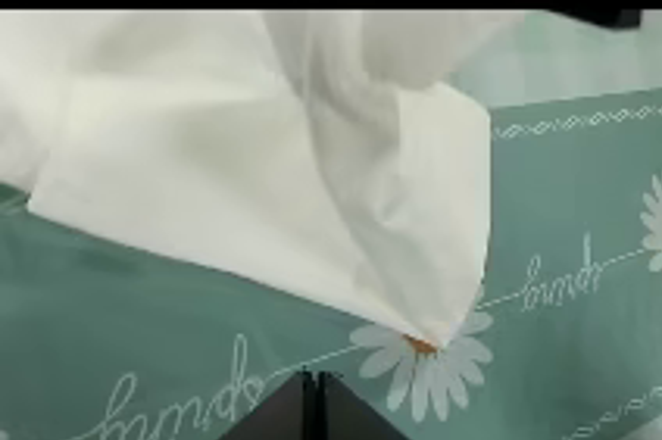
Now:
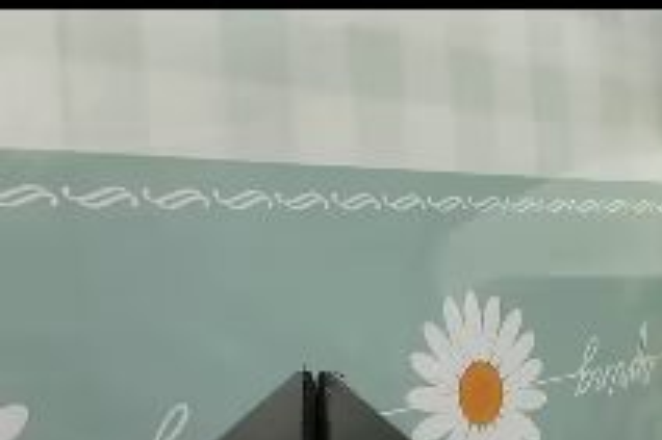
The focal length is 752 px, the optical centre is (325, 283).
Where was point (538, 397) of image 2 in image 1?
[484, 319]
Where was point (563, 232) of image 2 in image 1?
[494, 158]
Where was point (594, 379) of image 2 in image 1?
[541, 294]
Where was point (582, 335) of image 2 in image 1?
[524, 254]
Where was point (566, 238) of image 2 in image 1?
[498, 164]
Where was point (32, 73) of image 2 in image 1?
out of view
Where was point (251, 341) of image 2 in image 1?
[189, 306]
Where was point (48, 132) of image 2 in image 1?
out of view
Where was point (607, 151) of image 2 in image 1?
[532, 72]
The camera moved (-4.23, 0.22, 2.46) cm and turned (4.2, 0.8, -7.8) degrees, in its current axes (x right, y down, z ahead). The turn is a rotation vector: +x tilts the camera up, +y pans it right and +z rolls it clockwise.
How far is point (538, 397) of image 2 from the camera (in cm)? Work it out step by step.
In image 1: (484, 319)
Lens distortion: small
Corrected for the turn = (484, 319) rotated by (-4.2, -0.8, 7.8) degrees = (464, 395)
Parallax in x = 464 - 538 = -74 px
Pixels from centre = 464 - 325 = 139 px
Depth = (focal length · move right - pixels from centre · move ahead) / parallax = (752 · (-4.23) - 139 · 2.46) / (-74) = (-3180.96 - 341.94) / (-74) = -3522.9 / (-74) = 47.6 cm
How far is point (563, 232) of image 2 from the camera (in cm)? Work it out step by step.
In image 1: (494, 158)
Lens distortion: small
Corrected for the turn = (494, 158) rotated by (-4.2, -0.8, 7.8) degrees = (493, 237)
Parallax in x = 493 - 563 = -70 px
Pixels from centre = 493 - 325 = 168 px
Depth = (focal length · move right - pixels from centre · move ahead) / parallax = (752 · (-4.23) - 168 · 2.46) / (-70) = (-3180.96 - 413.28) / (-70) = -3594.24 / (-70) = 51.3 cm
